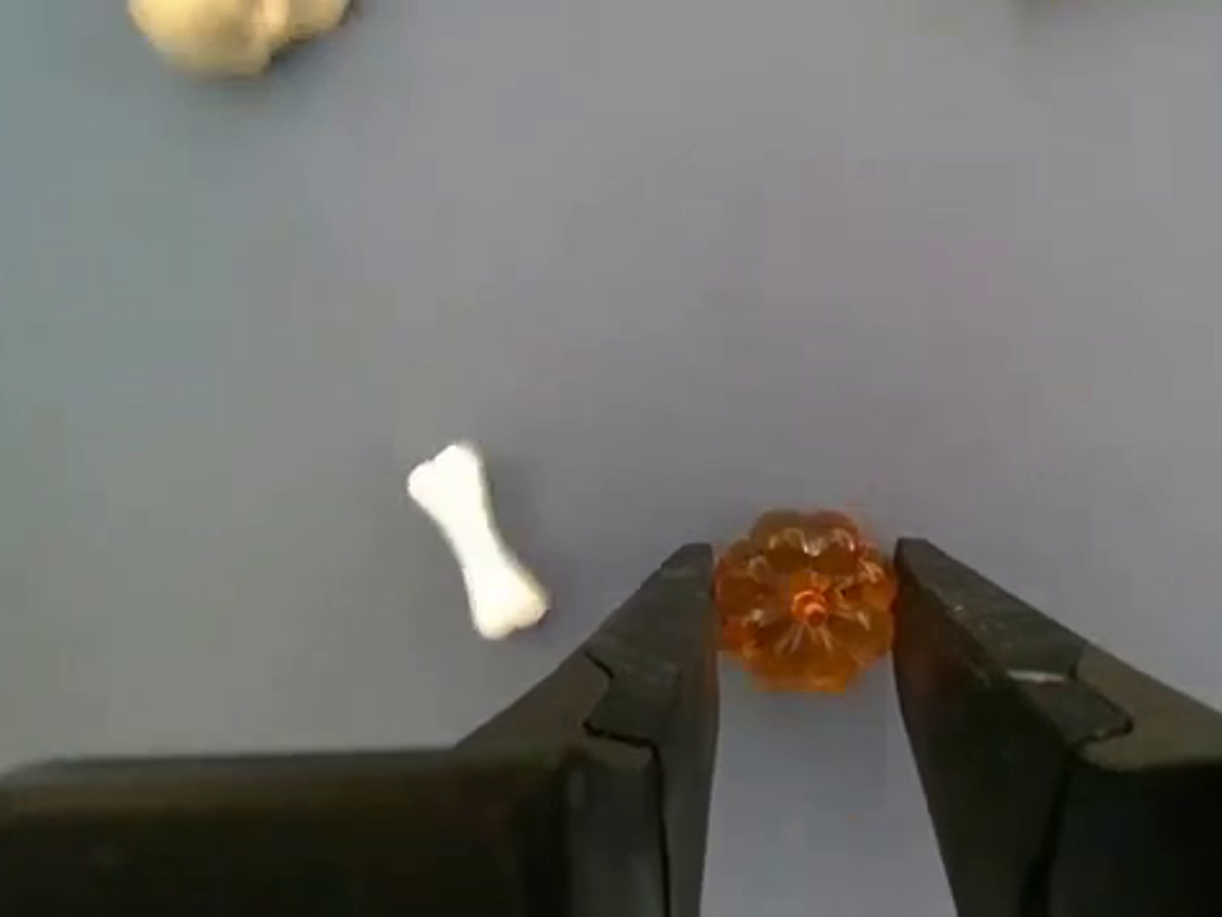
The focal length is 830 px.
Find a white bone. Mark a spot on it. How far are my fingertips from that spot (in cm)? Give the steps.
Where the fingertips would meet: at (797, 595), depth ~ 10.9 cm
White bone: at (477, 539), depth ~ 10.8 cm
Forward = object depth - fingertip depth = 10.8 - 10.9 = -0.1 cm
Right of the fingertips ~ -4.2 cm
Down from the fingertips ~ -0.7 cm
Total distance = sqrt(forward**2 + right**2 + down**2) = sqrt((-0.1)**2 + (-4.2)**2 + (-0.7)**2) = 4.3 cm
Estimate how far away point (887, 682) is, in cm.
11.2
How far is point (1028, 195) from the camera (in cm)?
11.0
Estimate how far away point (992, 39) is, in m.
0.109
